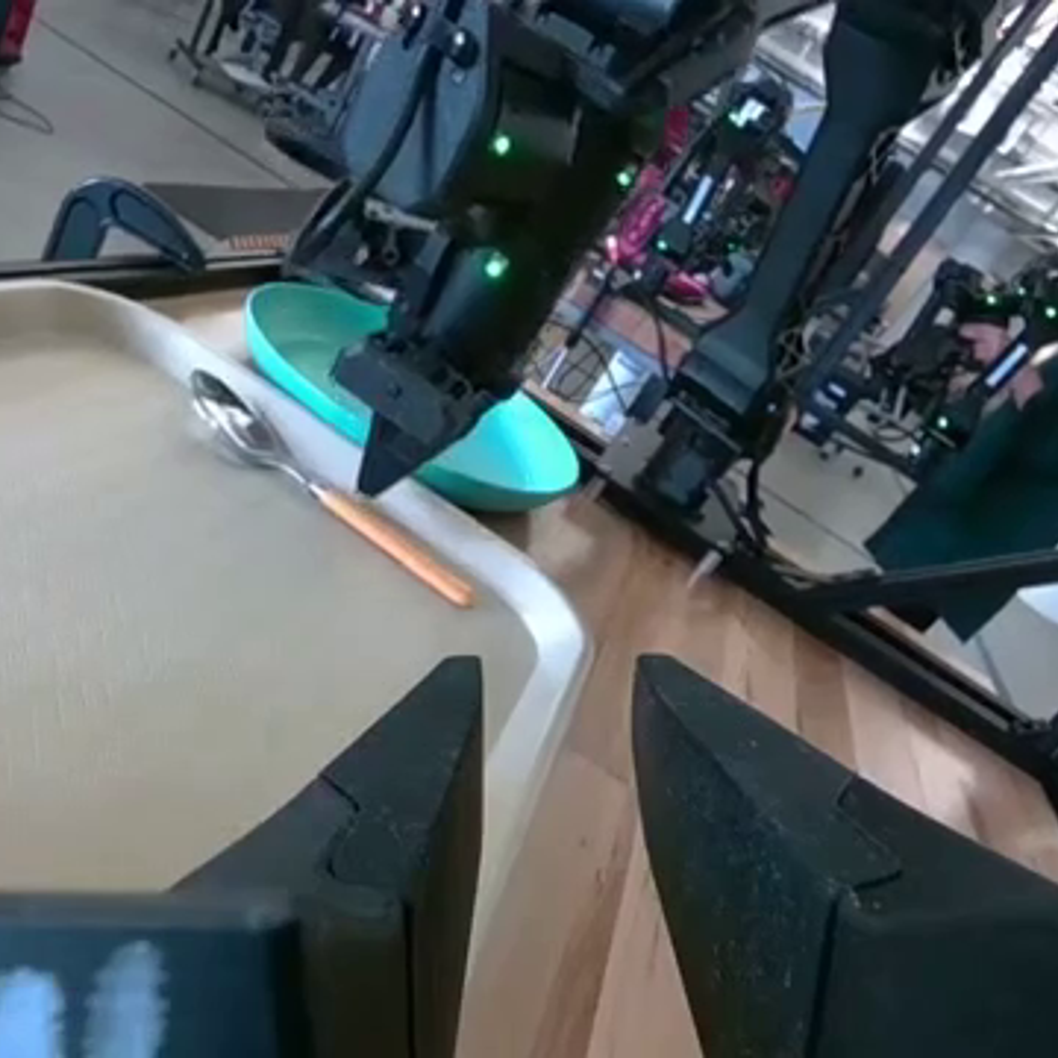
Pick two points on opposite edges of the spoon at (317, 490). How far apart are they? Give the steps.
True size ≈ 17.8 cm
Opposite edges: (191, 386), (458, 607)
Size in the image = sqrt((458 - 191)^2 + (607 - 386)^2) = 347 px
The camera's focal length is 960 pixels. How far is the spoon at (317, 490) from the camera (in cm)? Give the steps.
Depth = focal length * true size / size in the image = 960 * 17.8 / 347 = 49.2 cm
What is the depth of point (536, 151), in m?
0.355
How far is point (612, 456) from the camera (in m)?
0.784
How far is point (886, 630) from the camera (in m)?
0.797
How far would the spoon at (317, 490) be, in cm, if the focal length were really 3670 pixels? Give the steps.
Depth = focal length * true size / size in the image = 3670 * 17.8 / 347 = 188.3 cm
